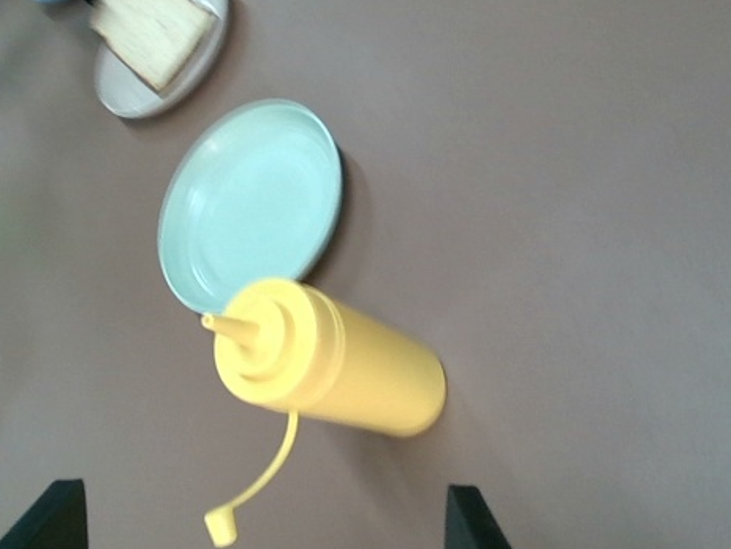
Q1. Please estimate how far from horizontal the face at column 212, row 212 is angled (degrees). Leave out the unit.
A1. 3

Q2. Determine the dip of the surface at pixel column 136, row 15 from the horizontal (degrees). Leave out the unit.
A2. 12

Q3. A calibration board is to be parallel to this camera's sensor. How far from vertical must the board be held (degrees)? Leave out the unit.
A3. 55

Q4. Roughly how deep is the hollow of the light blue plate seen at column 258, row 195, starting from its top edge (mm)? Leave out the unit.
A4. 16

